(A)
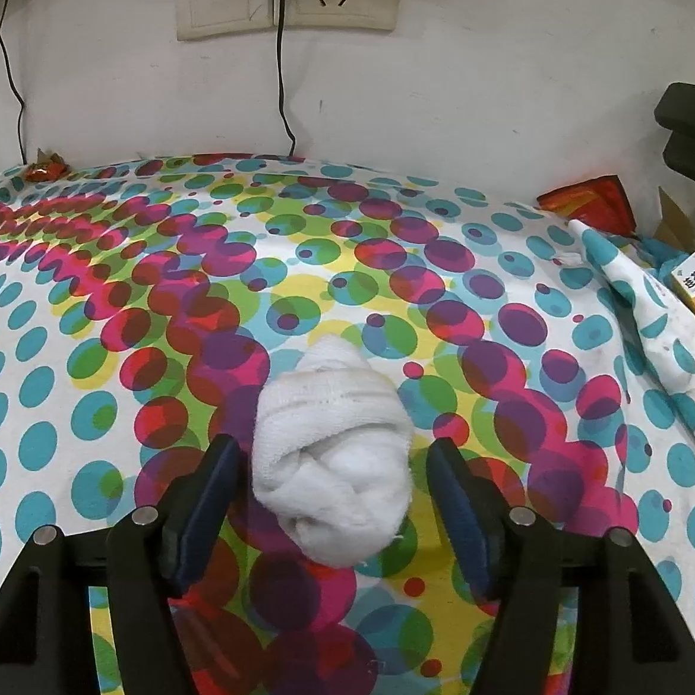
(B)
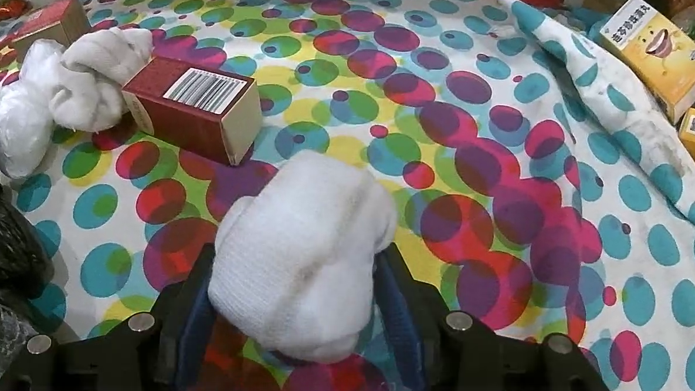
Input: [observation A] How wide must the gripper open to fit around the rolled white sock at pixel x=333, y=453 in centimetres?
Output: 4.6
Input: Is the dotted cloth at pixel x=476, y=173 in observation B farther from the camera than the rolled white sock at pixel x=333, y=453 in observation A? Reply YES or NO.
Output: YES.
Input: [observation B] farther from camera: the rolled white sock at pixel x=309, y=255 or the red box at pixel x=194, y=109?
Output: red box
